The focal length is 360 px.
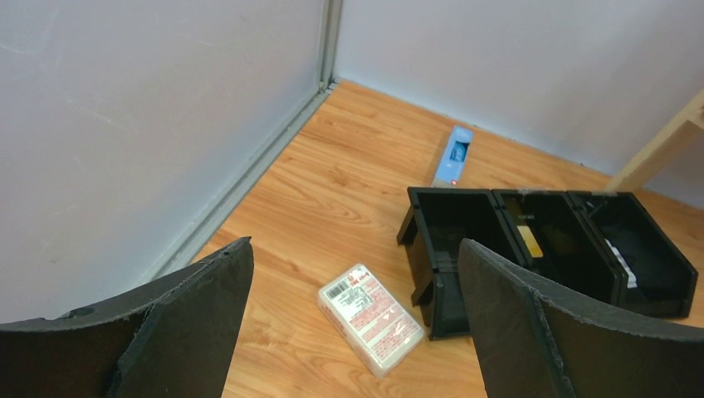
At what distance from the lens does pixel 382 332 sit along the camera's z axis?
38.1 cm

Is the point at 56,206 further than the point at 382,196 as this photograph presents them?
No

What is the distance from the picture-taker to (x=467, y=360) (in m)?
0.406

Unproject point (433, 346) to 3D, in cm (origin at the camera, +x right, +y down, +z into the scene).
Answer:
(8.6, 16.5, 41.0)

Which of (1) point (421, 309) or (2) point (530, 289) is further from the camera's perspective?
(1) point (421, 309)

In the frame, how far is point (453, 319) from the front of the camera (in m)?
0.390

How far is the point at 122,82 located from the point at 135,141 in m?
0.062

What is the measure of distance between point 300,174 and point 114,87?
0.912 feet

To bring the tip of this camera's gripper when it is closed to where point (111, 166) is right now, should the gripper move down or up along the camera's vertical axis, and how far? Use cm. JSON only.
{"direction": "up", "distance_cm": 5.2}

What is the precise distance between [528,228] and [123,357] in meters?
0.573

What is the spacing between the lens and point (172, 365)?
0.084 meters

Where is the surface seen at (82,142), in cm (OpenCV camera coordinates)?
(-23.4, -5.1, 30.1)

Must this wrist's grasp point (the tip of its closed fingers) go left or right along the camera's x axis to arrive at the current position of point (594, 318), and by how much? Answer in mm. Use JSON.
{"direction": "right", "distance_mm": 49}

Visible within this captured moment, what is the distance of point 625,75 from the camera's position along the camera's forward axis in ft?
1.957

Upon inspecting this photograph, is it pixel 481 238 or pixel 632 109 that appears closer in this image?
pixel 481 238

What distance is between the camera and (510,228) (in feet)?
1.455

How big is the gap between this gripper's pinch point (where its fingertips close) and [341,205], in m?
0.377

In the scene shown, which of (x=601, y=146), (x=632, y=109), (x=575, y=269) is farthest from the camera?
(x=601, y=146)

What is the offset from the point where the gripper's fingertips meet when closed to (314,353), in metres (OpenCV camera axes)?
(-0.046, 0.144, 0.232)

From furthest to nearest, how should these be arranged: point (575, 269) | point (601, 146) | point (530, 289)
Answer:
1. point (601, 146)
2. point (575, 269)
3. point (530, 289)

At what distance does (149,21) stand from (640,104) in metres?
0.742

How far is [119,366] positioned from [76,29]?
0.302m

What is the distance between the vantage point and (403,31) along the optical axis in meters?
0.674

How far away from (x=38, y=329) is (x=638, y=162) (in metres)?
0.656

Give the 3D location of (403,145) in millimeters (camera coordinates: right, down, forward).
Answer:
(81, -102, 644)

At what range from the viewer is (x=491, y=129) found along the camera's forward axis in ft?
2.431

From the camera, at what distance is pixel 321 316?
1.343 feet
